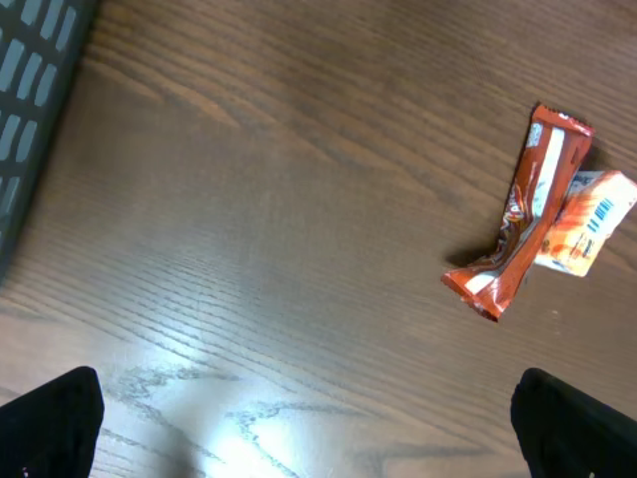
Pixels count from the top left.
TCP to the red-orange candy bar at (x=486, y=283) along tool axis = 0.196 metres.
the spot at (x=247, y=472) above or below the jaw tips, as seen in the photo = Below.
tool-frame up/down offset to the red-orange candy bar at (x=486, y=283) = Down by 0.093 metres.
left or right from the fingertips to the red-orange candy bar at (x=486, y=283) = Right.
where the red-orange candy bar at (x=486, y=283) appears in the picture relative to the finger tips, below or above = Above.
